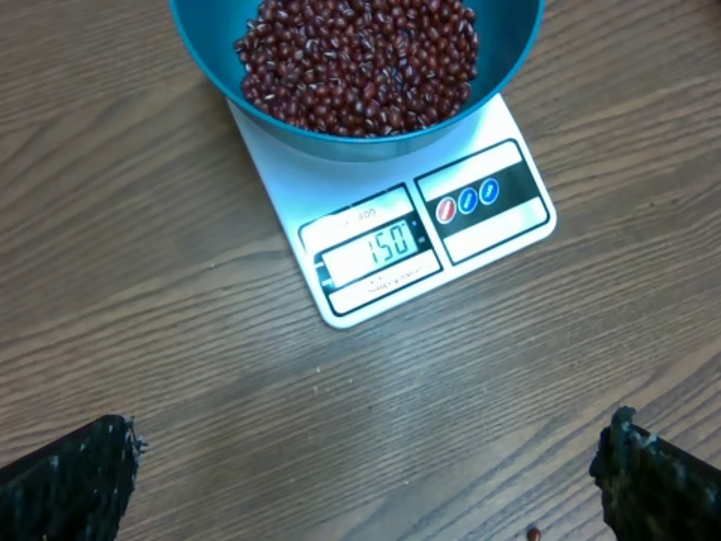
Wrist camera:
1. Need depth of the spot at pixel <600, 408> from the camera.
About 284 mm
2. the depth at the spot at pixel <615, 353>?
About 290 mm
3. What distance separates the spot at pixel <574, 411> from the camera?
About 283 mm
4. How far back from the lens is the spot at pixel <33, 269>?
About 288 mm
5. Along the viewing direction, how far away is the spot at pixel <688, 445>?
About 282 mm
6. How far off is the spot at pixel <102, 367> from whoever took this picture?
About 279 mm
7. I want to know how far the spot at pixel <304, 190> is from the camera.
About 280 mm
